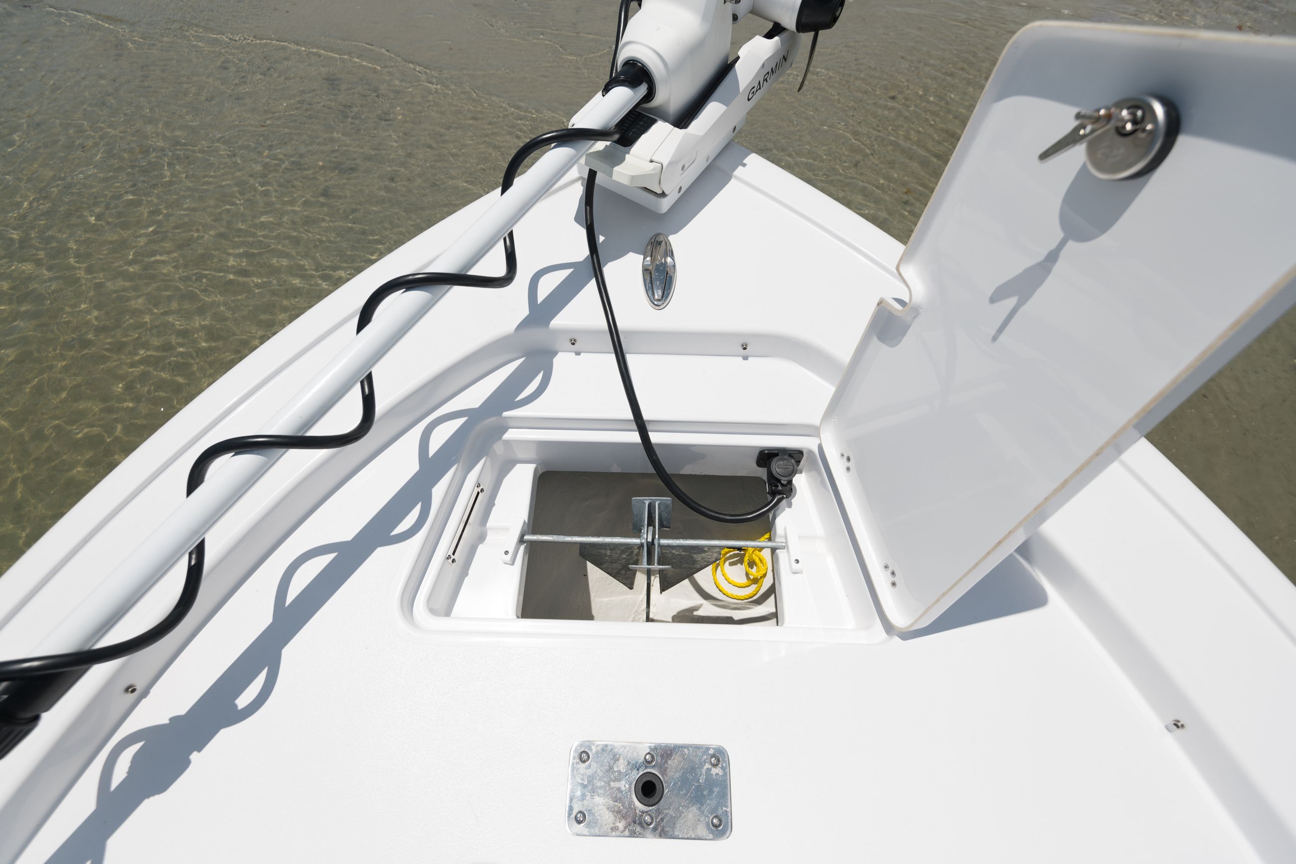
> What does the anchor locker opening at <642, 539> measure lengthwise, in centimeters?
59.1 cm.
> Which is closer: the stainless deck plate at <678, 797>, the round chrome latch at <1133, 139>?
The round chrome latch.
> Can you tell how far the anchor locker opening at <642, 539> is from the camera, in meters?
1.006 m.
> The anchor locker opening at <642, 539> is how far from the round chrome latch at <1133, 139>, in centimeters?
69.0 cm.
